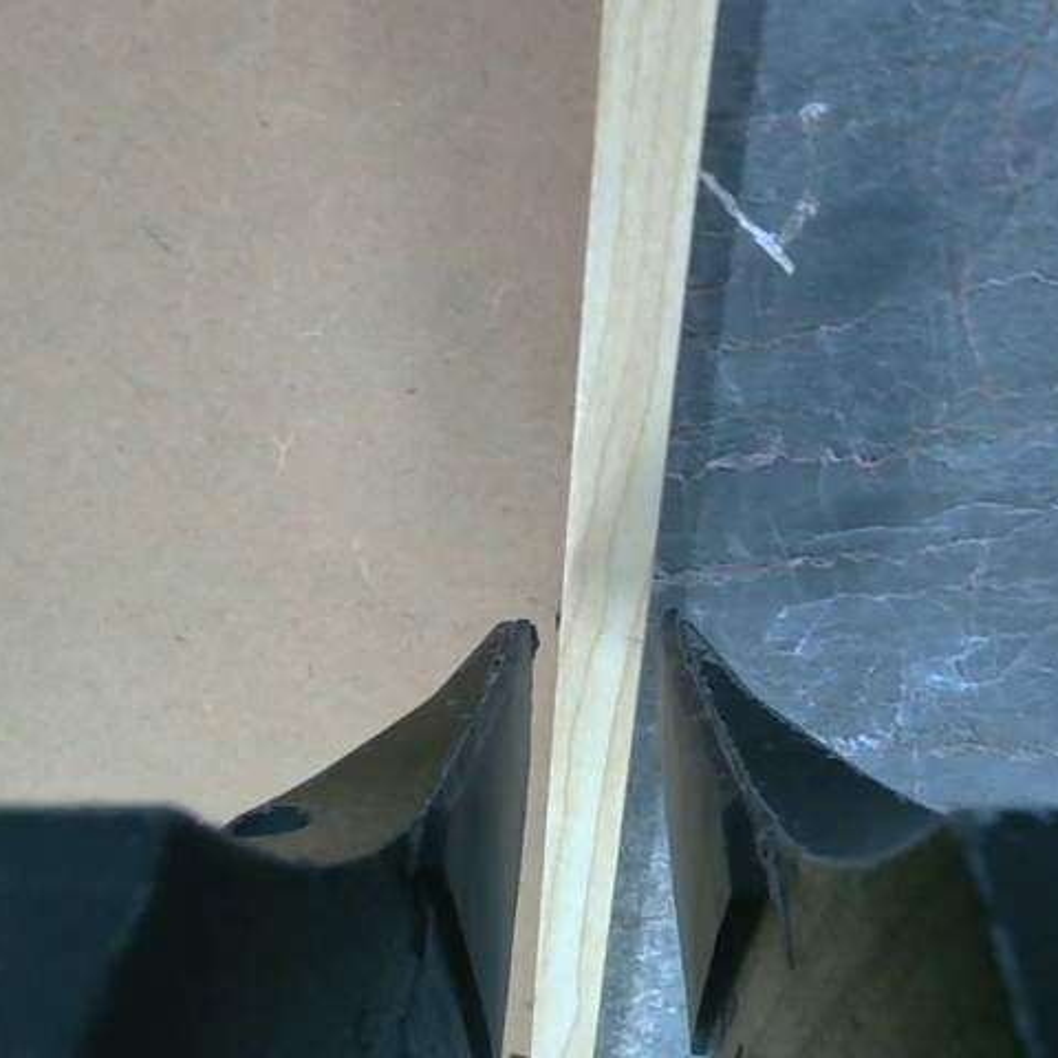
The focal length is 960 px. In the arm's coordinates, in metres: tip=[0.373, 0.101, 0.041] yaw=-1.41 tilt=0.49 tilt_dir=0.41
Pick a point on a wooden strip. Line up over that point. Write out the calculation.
Wooden strip: pixel (605, 574)
Where the gripper would land: (607, 586)
Offset right in the picture ≈ -0.001 m
Offset up in the picture ≈ 0.002 m
Picture right, in the arm's axes = (cos(yaw), sin(yaw)) = (cos(-1.41), sin(-1.41)) = (0.160, -0.987)
Picture up, in the arm's axes = (-sin(yaw), cos(yaw)) = (0.987, 0.160)
Move = offset right * picture right + offset up * picture up = -0.001 * (0.160, -0.987) + 0.002 * (0.987, 0.160) = (0.002, 0.001) m
Target = tip + move = (0.373, 0.101) + (0.002, 0.001) = (0.375, 0.102) m
Length of the move = sqrt(0.002^2 + 0.001^2) = 0.002 m
Lined up already (within 0.02 m)? 0.002 < 0.02, so yes
